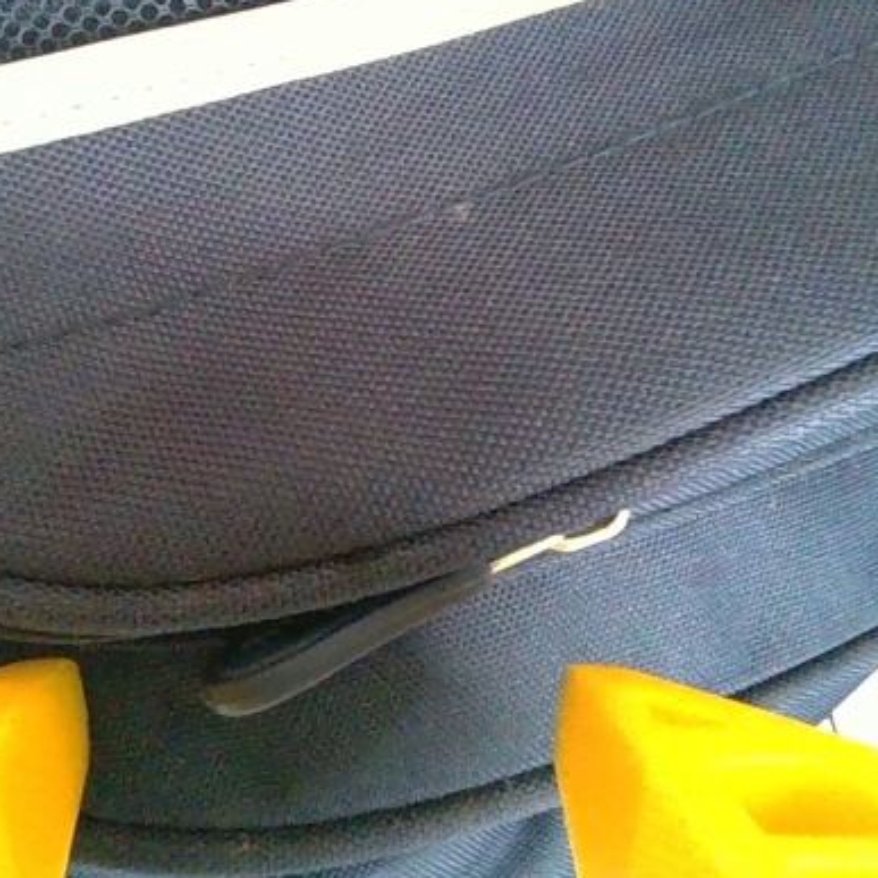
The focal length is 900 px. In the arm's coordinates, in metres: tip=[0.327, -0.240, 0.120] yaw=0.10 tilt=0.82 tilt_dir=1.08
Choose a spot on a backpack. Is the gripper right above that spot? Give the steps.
Backpack: pixel (327, 286)
Where the gripper would land: (286, 693)
Error right in the image ≈ -0.002 m
Error up in the image ≈ 0.043 m
Image right, in the arm's axes = (cos(yaw), sin(yaw)) = (cos(0.10), sin(0.10)) = (0.995, 0.100)
Image up, in the arm's axes = (-sin(yaw), cos(yaw)) = (-0.100, 0.995)
Move = error right * image right + error up * image up = -0.002 * (0.995, 0.100) + 0.043 * (-0.100, 0.995) = (-0.006, 0.043) m
Goal = tip + move = (0.327, -0.240) + (-0.006, 0.043) = (0.321, -0.197) m
Distance to move = sqrt((-0.006)^2 + 0.043^2) = 0.043 m
Lined up (within 0.02 m)? 0.043 >= 0.02, so no
